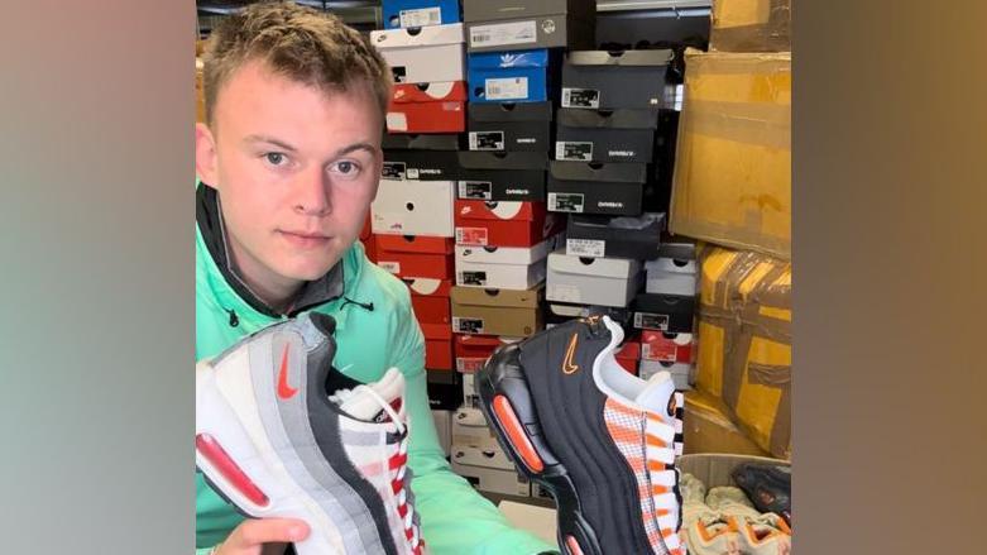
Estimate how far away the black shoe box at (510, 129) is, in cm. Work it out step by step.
Endpoints: (466, 126), (553, 126)
Real size ~ 18.0 cm
Size in the image = 553 - 466 = 87 px
Focal length ~ 840 px
Distance = focal length * real size / size in the image = 840 * 18.0 / 87 = 173.8 cm
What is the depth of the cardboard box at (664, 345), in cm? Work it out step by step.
Endpoints: (640, 345), (694, 349)
Real size ~ 10.2 cm
Size in the image = sqrt((694 - 640)**2 + (349 - 345)**2) = 54 px
Distance = focal length * real size / size in the image = 840 * 10.2 / 54 = 158.7 cm
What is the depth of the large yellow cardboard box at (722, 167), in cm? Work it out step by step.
Endpoints: (733, 52), (729, 247)
Real size ~ 34.2 cm
Size in the image = sqrt((733 - 729)**2 + (247 - 52)**2) = 195 px
Distance = focal length * real size / size in the image = 840 * 34.2 / 195 = 147.3 cm
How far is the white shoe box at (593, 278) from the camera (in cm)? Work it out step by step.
Endpoints: (546, 274), (640, 284)
Real size ~ 18.7 cm
Size in the image = sqrt((640 - 546)**2 + (284 - 274)**2) = 95 px
Distance = focal length * real size / size in the image = 840 * 18.7 / 95 = 165.3 cm
